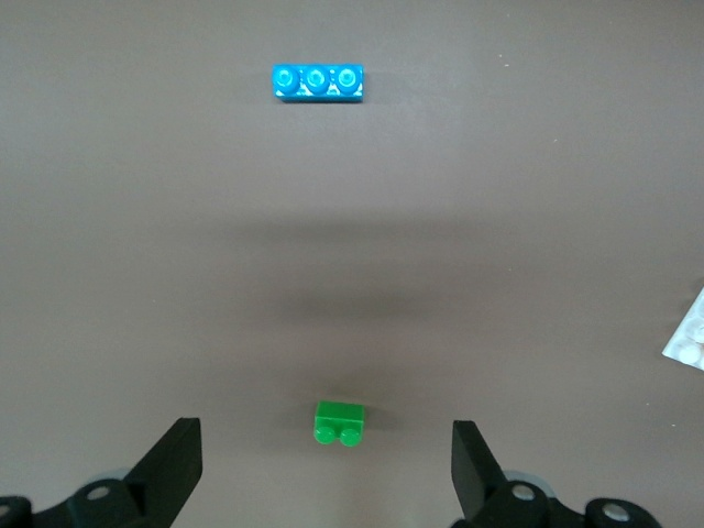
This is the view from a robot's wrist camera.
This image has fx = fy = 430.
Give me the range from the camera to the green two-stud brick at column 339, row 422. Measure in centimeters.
54.8 cm.
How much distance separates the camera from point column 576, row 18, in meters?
0.456 m.
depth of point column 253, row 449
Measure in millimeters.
613 mm.
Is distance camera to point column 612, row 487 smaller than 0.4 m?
No.
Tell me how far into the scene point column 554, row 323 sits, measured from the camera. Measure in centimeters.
55.0 cm.
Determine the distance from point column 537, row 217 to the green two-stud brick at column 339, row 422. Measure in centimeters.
35.7 cm.
